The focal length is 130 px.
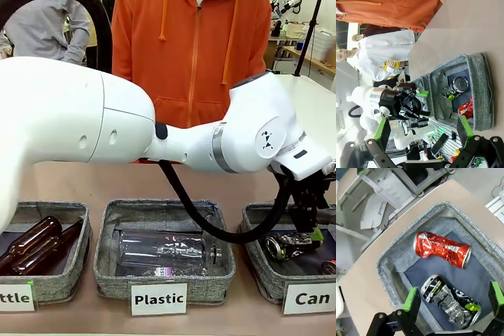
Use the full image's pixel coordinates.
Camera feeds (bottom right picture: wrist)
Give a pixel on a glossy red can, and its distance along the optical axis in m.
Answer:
(442, 248), 0.257 m

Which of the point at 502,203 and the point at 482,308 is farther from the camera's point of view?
the point at 502,203

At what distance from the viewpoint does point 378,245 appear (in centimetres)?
40.4

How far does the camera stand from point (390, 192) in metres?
1.32

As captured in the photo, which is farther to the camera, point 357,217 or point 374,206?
point 357,217

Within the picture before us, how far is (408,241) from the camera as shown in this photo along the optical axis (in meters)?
0.29

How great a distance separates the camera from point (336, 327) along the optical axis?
159.2 centimetres

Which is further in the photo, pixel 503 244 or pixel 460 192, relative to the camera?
pixel 460 192

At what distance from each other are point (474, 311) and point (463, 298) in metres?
0.04

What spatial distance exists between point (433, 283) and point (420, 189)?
4.380ft

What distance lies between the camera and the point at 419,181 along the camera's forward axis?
127.5 centimetres

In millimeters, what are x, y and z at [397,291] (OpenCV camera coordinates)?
(-50, 89, 271)

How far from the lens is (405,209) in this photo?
1.52 m

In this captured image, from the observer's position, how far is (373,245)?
0.41 metres

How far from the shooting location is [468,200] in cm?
30.2

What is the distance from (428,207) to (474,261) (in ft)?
0.65

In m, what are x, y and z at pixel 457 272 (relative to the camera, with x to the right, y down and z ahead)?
(0.084, 0.045, 0.270)

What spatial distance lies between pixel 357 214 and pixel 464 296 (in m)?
2.18
